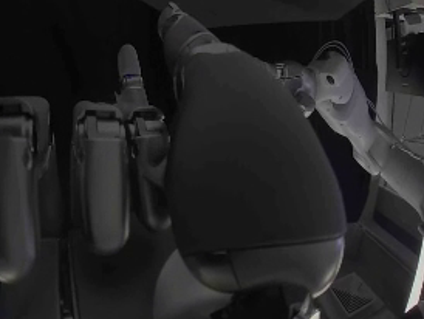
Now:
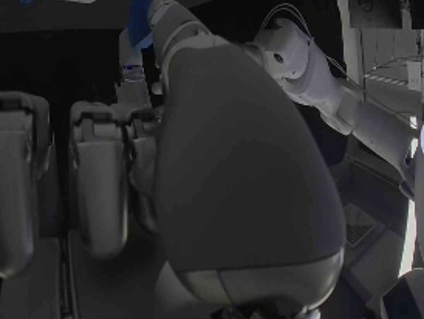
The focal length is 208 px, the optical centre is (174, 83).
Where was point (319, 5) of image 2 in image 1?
[360, 59]
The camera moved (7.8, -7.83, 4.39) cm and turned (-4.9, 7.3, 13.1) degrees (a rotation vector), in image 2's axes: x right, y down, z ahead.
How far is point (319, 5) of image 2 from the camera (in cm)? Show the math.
Same point in image 1: (360, 59)
Lens distortion: too large to triangulate
Estimated depth ≈ 113.4 cm
